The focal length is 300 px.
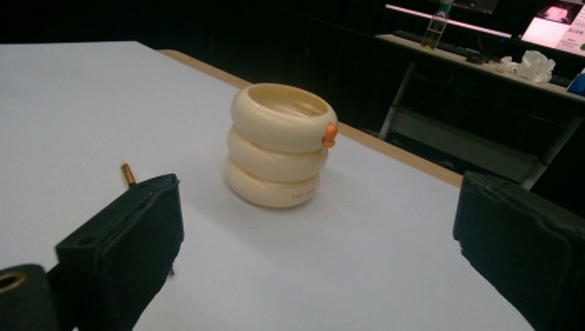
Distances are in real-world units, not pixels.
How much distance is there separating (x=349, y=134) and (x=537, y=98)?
86.8 cm

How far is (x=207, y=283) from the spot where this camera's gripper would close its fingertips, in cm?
14.8

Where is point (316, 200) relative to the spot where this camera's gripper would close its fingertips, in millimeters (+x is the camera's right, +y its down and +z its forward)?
(18, 32, 218)

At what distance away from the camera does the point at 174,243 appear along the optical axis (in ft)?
0.273

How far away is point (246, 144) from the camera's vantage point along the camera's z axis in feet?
0.885

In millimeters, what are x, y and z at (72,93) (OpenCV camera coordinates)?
(-302, -99, 410)

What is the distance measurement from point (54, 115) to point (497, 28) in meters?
1.689

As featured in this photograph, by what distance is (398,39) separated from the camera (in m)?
1.331

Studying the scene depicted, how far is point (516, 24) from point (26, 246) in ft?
5.800

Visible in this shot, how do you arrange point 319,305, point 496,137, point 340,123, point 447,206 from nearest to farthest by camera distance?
point 319,305, point 447,206, point 340,123, point 496,137

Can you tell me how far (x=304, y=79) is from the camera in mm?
1747

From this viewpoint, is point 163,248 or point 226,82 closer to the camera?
point 163,248

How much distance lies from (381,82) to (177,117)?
1.568 m

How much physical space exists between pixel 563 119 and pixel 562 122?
0.043 ft

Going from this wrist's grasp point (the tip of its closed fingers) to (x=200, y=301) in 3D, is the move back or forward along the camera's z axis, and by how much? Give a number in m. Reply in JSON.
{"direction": "forward", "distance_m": 0.092}

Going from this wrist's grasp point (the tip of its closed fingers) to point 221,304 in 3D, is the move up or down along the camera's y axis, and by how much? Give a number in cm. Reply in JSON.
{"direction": "down", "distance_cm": 8.9}

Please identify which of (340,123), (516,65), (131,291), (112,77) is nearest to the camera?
(131,291)

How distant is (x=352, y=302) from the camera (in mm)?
231

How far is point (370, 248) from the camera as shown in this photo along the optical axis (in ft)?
0.938

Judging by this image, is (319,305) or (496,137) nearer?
(319,305)

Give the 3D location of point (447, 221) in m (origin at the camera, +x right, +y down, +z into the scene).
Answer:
(0.185, 0.067, 0.354)

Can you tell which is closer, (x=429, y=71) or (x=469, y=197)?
(x=469, y=197)

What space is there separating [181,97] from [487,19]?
1.514 metres

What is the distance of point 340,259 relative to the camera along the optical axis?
0.265m

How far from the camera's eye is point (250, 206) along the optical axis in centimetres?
29.8

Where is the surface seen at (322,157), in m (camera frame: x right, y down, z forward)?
(0.029, -0.007, 0.287)

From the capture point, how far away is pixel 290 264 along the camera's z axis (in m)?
0.249
